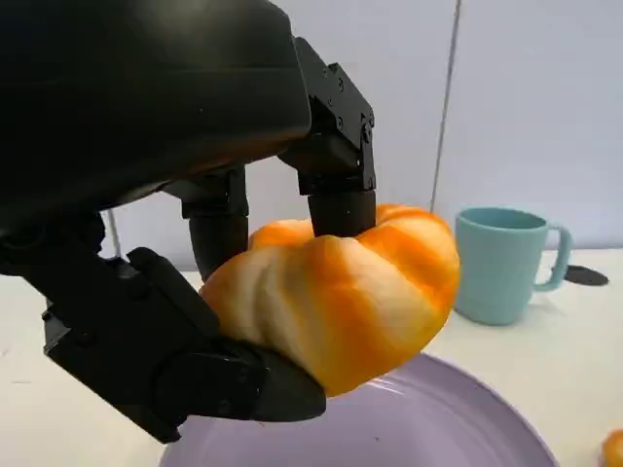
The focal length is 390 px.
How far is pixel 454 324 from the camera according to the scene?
374 mm

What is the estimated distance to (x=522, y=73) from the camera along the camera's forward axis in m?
0.438

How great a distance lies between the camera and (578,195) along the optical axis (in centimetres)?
52.1

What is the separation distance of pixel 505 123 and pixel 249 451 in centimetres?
44.8

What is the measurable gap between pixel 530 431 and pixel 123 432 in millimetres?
248

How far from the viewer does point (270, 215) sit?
499 millimetres

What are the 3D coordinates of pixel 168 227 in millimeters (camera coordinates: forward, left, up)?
(498, 192, 10)

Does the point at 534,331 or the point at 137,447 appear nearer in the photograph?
the point at 137,447

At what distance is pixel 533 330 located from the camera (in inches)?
14.45

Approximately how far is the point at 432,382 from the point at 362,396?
0.049 m

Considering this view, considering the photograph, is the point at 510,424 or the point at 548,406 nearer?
the point at 510,424

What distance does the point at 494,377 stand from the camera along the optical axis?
0.303 m

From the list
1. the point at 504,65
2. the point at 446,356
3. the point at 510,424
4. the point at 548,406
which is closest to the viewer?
the point at 510,424

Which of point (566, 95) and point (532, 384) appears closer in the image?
point (532, 384)

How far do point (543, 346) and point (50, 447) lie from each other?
0.385m

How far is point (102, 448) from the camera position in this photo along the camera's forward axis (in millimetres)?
235

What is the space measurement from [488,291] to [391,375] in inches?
5.66

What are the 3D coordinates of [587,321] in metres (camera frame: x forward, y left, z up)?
(0.385, -0.275, -0.088)

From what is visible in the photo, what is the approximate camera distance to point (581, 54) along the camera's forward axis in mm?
433

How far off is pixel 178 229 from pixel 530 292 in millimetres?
412

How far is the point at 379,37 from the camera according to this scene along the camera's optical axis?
1.344 ft

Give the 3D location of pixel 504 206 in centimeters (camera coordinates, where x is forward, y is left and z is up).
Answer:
(51.8, -25.5, 3.9)

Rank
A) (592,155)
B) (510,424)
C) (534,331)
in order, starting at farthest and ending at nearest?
(592,155), (534,331), (510,424)
